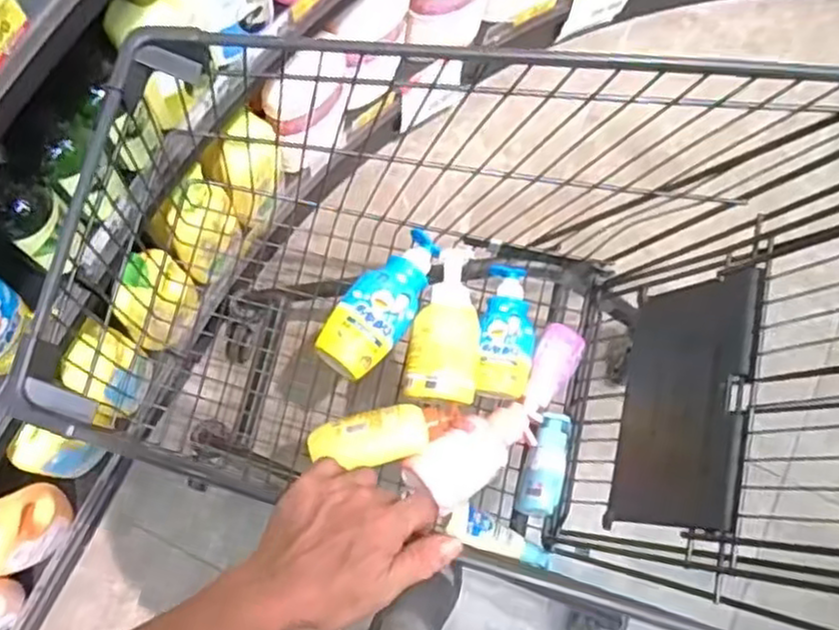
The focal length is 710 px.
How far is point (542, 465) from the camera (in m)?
0.845
